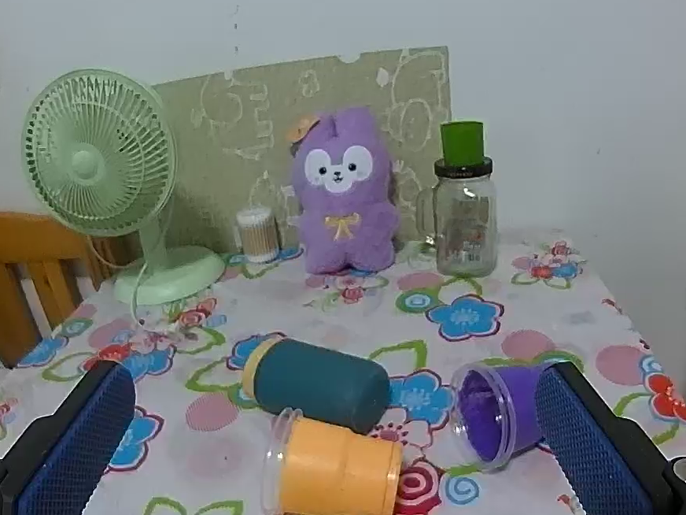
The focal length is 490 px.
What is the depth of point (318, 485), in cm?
25.9
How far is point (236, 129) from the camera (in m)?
0.715
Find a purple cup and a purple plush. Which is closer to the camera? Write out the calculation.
Purple cup: at (488, 425), depth: about 33.5 cm
Purple plush: at (348, 223), depth: about 62.5 cm
Compare the depths: 33.5 < 62.5
Answer: purple cup
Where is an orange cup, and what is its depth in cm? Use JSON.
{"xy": [326, 472], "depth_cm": 26.1}
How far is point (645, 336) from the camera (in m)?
0.740
